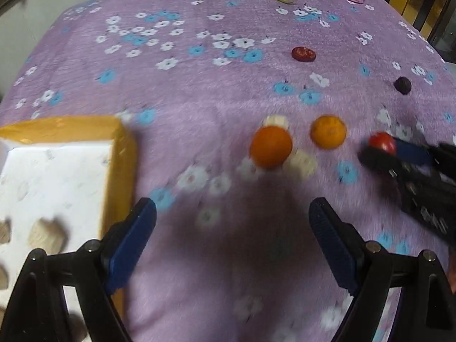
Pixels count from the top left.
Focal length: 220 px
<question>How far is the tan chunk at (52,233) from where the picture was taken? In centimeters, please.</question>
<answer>About 12.4 centimeters from the camera.</answer>
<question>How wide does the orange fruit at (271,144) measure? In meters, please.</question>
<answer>It's about 0.030 meters across.</answer>
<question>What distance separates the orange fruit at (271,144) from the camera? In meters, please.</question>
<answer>Approximately 0.157 meters.</answer>
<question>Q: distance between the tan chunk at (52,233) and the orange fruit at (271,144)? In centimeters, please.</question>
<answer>Roughly 19.4 centimeters.</answer>
